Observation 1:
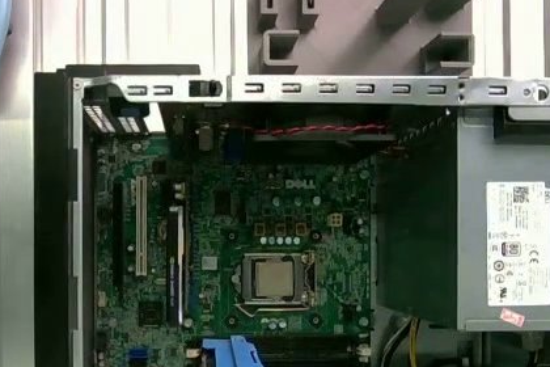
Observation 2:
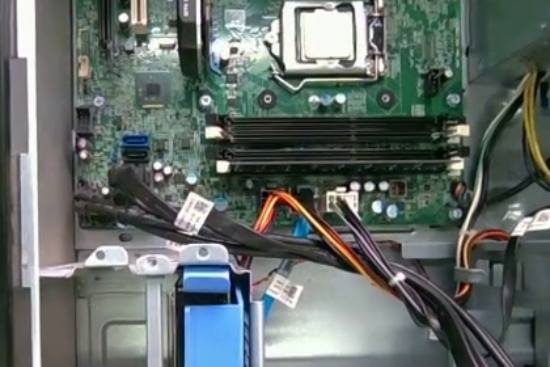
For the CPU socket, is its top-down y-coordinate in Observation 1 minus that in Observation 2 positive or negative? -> positive
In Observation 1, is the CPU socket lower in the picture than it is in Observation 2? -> yes
